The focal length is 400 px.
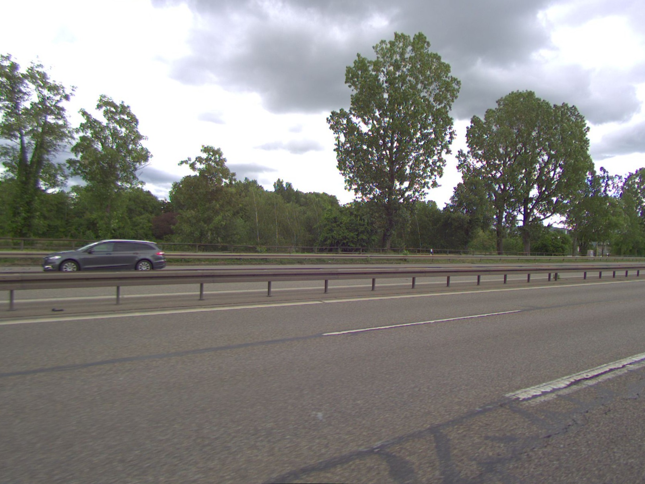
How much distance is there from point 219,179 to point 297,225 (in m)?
11.8

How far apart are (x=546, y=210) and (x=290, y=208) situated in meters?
42.9

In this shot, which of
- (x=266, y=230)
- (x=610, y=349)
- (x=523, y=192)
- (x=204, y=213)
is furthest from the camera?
(x=523, y=192)

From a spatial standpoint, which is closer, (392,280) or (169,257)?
(392,280)

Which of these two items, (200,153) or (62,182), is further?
(200,153)

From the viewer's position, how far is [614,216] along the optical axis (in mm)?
75031

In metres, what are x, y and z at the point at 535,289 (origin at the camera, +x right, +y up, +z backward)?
(7.70, -1.64, -14.53)

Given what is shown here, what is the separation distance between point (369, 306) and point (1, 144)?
30.1 metres

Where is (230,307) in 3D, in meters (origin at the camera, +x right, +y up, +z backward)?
(-2.01, -1.38, -8.61)

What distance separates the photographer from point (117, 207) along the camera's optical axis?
29645 millimetres

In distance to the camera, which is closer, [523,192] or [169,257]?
[169,257]

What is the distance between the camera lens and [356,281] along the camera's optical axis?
14.9m

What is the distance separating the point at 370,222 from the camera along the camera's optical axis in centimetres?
4314

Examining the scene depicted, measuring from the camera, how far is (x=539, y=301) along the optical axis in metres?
11.2

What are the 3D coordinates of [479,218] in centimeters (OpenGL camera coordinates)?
(2042, 298, -5223)

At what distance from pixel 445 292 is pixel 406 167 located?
37.3 m

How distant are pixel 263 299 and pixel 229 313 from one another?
1.93 meters

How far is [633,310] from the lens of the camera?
986 cm

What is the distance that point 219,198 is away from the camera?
1332 inches

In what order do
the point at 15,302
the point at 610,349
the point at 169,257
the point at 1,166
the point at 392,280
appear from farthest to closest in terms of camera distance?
1. the point at 1,166
2. the point at 169,257
3. the point at 392,280
4. the point at 15,302
5. the point at 610,349

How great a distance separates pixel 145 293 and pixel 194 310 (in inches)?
111

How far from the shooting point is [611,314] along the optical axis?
9.17 metres

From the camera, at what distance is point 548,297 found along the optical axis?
40.2 ft
